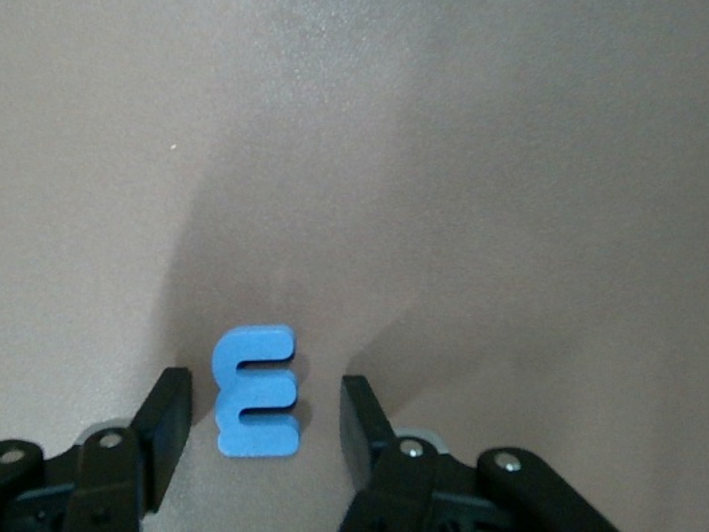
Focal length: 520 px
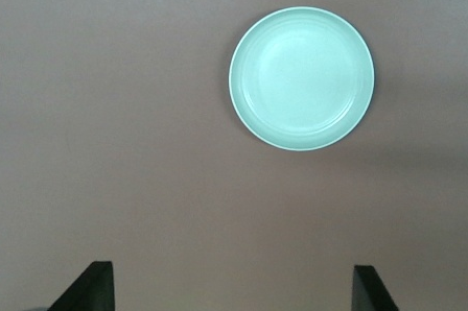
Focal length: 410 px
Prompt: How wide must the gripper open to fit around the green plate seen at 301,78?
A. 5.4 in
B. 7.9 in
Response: B. 7.9 in

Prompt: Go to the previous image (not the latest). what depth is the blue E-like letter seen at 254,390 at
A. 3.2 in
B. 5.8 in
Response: B. 5.8 in

